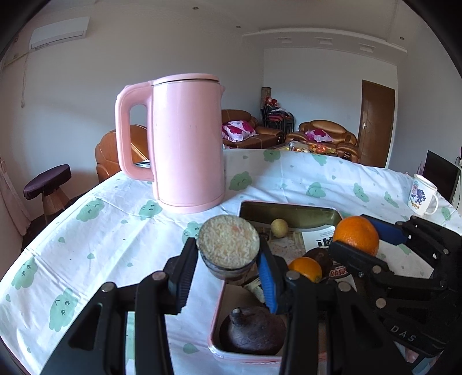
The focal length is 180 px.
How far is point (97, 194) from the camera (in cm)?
29.0
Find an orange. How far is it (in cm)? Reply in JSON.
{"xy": [305, 266], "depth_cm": 15.1}
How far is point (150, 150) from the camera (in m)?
0.265
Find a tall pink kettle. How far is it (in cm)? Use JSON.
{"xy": [183, 104], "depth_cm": 22.6}
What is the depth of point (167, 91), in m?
0.211
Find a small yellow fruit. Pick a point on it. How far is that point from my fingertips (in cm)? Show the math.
Where the fingertips would meet: at (225, 243), depth ≈ 13.1 cm
Small yellow fruit: at (279, 228), depth ≈ 23.3 cm
Forward = object depth − fingertip depth = 23.3 − 13.1 = 10.2 cm
Right of the fingertips ≈ 7.4 cm
Down from the fingertips ≈ 0.8 cm
Straight-line distance = √(forward² + right² + down²) = √(10.2² + 7.4² + 0.8²) = 12.6 cm
